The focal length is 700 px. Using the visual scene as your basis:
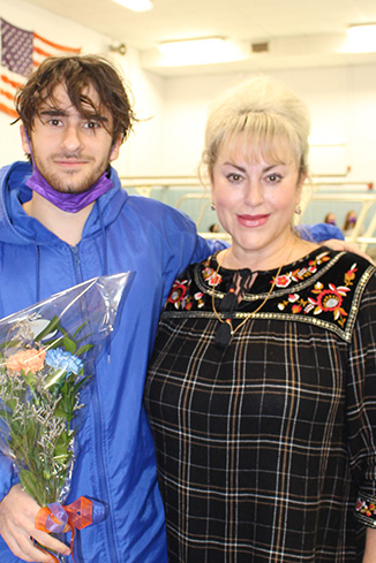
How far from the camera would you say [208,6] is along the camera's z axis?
32.9 feet

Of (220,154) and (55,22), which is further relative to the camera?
(55,22)

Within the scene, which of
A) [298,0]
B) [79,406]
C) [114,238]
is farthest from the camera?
[298,0]

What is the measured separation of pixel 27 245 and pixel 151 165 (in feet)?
40.9

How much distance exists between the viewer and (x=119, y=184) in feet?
5.19

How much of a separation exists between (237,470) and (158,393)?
0.21 meters

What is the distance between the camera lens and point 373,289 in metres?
1.30

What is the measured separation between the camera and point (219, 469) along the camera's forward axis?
1.28m

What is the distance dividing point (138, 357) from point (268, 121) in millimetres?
537

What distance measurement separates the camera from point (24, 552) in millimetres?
1155

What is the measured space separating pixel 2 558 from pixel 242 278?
0.72 m

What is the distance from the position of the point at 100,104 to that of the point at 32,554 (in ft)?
3.09

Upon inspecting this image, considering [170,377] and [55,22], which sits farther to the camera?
[55,22]

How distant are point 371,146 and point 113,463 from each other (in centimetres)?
1204

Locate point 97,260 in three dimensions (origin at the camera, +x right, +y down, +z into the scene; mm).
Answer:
(-191, -44, 1457)

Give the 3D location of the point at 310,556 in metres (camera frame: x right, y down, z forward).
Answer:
(0.22, 0.50, 1.27)

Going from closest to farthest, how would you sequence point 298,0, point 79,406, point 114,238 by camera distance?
point 79,406 → point 114,238 → point 298,0

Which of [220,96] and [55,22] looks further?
[55,22]

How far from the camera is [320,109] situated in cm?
1293

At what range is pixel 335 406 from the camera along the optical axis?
1.25m

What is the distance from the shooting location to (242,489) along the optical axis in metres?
1.28

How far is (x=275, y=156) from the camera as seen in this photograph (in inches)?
54.5

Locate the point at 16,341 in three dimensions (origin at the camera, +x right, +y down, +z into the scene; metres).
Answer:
(-0.30, 0.10, 1.19)
